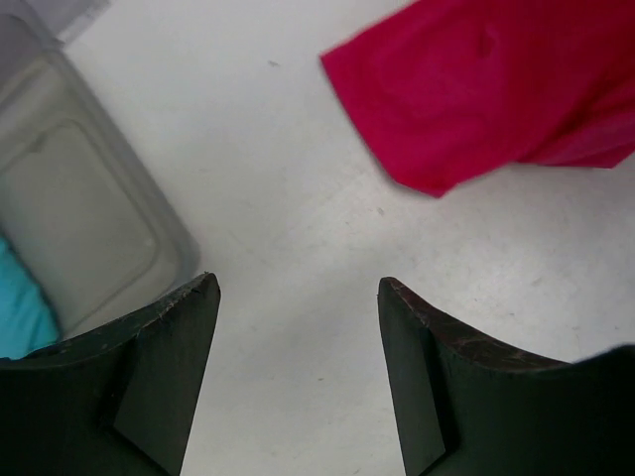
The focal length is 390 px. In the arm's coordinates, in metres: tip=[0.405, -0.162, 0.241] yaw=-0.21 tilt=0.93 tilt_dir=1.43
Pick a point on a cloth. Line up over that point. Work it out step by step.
Cloth: pixel (454, 89)
Going straight down, the gripper lands at: (329, 268)
Offset right in the image ≈ 0.117 m
Offset up in the image ≈ 0.165 m
Image right, in the arm's axes = (cos(yaw), sin(yaw)) = (cos(-0.21), sin(-0.21)) = (0.978, -0.208)
Image up, in the arm's axes = (-sin(yaw), cos(yaw)) = (0.208, 0.978)
Move = offset right × image right + offset up × image up = 0.117 × (0.978, -0.208) + 0.165 × (0.208, 0.978) = (0.149, 0.137) m
New position = tip + move = (0.405, -0.162) + (0.149, 0.137) = (0.554, -0.025) m
Distance to move = √(0.149² + 0.137²) = 0.202 m
Lined up already (within 0.02 m)? 0.202 ≥ 0.02, so no
